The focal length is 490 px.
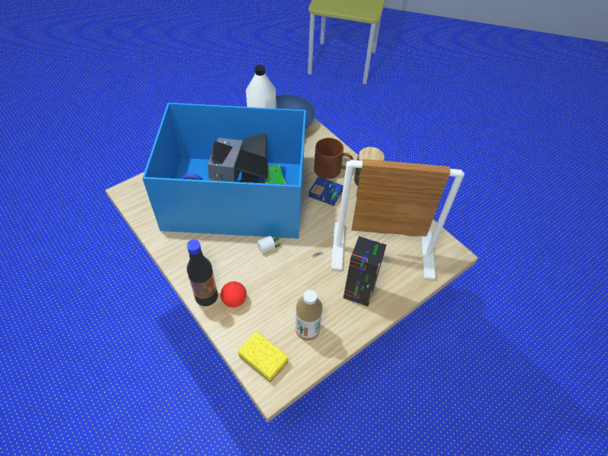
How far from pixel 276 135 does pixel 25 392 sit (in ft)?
4.902

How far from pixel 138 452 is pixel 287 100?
1428 mm

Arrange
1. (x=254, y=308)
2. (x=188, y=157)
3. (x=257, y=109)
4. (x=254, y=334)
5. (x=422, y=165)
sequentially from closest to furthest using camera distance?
(x=422, y=165)
(x=254, y=334)
(x=254, y=308)
(x=257, y=109)
(x=188, y=157)

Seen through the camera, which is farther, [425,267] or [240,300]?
[425,267]

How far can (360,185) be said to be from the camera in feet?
3.842

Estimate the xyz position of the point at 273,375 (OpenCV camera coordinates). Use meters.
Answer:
(-0.071, 0.341, 1.140)

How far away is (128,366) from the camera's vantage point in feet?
6.797

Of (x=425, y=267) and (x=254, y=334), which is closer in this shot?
(x=254, y=334)

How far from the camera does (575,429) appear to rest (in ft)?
6.459

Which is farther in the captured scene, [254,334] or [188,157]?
[188,157]

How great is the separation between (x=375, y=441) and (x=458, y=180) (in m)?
1.229

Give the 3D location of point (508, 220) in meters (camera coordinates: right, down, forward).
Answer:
(1.089, -0.038, 2.618)

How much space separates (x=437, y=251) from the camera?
1400mm

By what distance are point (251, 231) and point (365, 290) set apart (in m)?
0.375

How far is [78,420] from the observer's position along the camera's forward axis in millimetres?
1933

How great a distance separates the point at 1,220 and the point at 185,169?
4.991ft

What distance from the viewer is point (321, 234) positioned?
1.425 m

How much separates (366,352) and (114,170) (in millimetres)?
1702

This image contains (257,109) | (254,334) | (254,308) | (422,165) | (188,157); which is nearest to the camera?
(422,165)

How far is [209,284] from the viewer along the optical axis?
1204 mm

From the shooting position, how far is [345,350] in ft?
3.970

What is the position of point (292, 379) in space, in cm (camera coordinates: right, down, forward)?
(-2.6, 35.8, 116.2)

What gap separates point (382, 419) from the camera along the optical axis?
1972 mm
